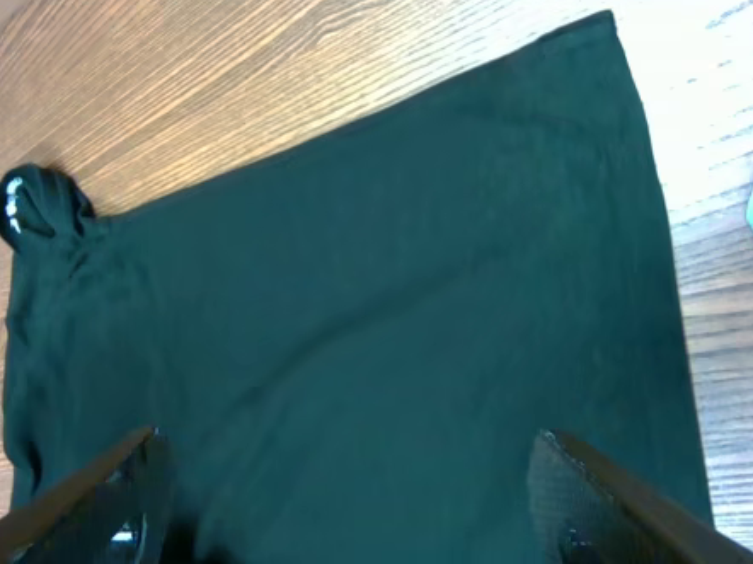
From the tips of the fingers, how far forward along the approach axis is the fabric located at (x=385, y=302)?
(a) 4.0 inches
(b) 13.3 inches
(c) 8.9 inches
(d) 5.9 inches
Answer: c
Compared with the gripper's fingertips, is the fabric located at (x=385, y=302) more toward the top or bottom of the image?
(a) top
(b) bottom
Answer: a
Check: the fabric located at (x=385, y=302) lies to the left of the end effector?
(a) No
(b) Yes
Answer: a
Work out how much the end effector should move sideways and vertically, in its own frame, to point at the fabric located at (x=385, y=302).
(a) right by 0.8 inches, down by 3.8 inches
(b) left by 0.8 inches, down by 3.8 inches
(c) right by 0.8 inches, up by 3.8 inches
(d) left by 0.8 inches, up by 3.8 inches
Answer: a
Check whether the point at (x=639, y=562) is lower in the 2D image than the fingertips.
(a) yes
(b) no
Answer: a
